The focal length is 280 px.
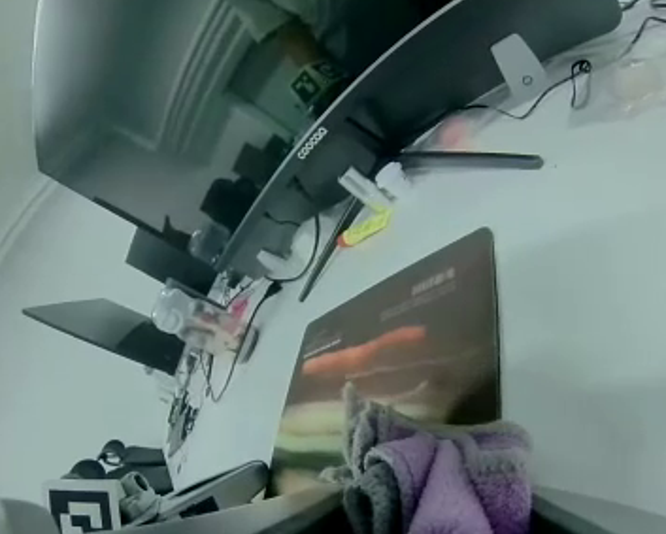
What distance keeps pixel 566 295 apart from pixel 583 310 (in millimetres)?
12

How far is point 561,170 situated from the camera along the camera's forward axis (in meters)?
0.144

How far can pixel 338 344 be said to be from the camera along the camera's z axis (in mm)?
250

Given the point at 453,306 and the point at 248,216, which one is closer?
the point at 453,306

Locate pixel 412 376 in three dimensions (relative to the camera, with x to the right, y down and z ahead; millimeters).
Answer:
(44, 63, 152)

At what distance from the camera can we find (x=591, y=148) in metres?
0.132

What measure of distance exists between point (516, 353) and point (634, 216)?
0.301 feet

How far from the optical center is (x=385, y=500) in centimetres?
6.7

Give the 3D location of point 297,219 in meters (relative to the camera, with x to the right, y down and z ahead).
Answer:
(-0.056, -0.073, 0.472)

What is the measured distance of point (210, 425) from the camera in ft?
1.908

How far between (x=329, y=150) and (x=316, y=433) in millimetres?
320

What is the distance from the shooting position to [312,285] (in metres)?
0.404

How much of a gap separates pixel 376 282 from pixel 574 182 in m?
0.176

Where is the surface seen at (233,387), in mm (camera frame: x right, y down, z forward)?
(-202, 219, 535)

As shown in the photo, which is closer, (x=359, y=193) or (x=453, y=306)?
(x=453, y=306)

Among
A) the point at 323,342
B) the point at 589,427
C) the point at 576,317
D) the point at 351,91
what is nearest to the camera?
the point at 589,427

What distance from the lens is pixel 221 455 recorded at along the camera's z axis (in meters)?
0.426

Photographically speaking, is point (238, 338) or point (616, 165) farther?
point (238, 338)

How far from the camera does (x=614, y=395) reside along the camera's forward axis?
60 millimetres

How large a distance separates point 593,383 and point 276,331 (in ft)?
1.406

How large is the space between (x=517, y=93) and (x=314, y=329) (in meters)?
0.333

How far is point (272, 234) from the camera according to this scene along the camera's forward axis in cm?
60.7

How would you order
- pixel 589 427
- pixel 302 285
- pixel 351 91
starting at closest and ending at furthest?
pixel 589 427 < pixel 351 91 < pixel 302 285
